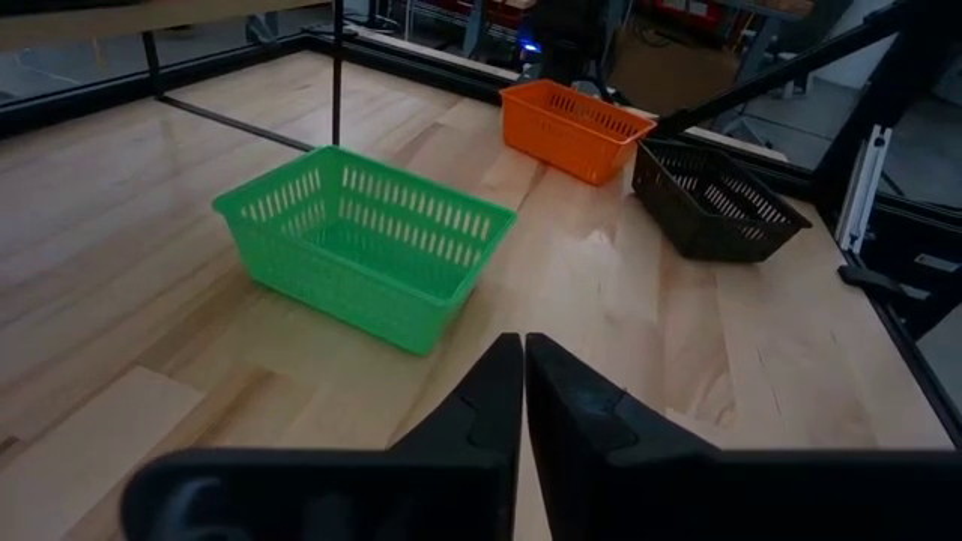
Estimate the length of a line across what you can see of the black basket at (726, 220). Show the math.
Physical span ≈ 16.3 cm
Edge pixels: (638, 152), (768, 256)
Span in pixels = √((768 − 638)² + (256 − 152)²) = 166 px
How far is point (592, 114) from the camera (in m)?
0.607
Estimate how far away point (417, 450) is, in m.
0.058
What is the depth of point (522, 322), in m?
0.340
